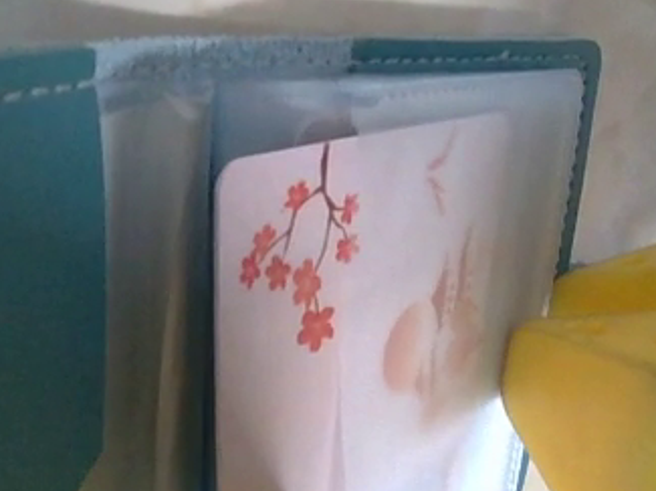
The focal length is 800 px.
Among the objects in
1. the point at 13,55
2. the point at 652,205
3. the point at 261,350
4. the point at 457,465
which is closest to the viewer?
the point at 13,55

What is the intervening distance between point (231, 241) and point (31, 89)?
25mm

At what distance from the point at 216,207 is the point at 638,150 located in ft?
0.380

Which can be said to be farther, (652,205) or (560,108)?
(652,205)

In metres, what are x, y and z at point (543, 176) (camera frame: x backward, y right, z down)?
(-0.132, 0.034, -0.011)

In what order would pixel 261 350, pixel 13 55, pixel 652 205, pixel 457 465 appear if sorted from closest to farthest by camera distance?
pixel 13 55, pixel 261 350, pixel 457 465, pixel 652 205

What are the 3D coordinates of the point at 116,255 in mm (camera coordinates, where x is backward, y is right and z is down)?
(-76, -21, 1)

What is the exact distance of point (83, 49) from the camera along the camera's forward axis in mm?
70

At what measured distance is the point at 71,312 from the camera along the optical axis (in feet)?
0.237

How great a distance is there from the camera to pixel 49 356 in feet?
0.233

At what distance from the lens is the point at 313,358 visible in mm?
94

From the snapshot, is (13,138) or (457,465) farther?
(457,465)

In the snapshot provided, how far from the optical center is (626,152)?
0.164 meters

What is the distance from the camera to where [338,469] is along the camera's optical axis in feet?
0.334

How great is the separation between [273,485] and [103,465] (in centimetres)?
2.1

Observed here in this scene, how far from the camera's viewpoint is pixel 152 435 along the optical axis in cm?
8.5

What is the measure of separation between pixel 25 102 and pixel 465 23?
7.3 cm

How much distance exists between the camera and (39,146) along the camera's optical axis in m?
0.066

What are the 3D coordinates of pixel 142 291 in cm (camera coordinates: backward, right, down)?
(-8.0, -1.9, 0.5)

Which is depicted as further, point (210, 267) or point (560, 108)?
point (560, 108)

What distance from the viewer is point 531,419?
12.4 centimetres

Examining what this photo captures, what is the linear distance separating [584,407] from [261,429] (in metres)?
0.048

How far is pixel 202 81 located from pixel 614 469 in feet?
0.232
